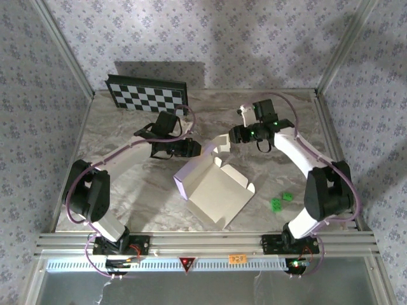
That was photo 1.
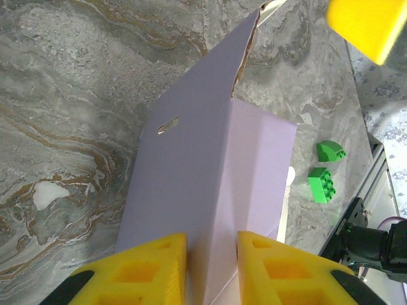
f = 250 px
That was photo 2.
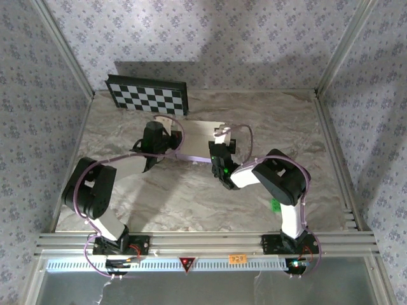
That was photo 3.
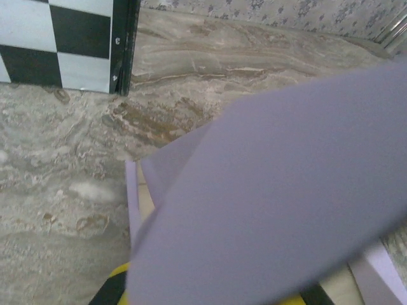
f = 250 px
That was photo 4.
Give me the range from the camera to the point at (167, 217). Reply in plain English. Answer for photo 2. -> It's 122 mm away.
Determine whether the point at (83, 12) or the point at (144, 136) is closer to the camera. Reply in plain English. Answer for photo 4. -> That would be the point at (83, 12).
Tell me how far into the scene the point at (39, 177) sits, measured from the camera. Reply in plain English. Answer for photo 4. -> It's about 186 mm away.
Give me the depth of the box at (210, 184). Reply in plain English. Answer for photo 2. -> Somewhere near 94 mm.
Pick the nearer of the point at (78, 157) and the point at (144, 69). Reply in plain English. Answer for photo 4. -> The point at (78, 157) is the nearer one.
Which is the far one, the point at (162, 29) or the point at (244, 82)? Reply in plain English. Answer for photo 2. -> the point at (244, 82)
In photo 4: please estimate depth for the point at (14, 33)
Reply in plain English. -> Around 181 mm.
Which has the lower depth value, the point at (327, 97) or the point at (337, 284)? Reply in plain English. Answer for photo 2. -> Closer: the point at (337, 284)
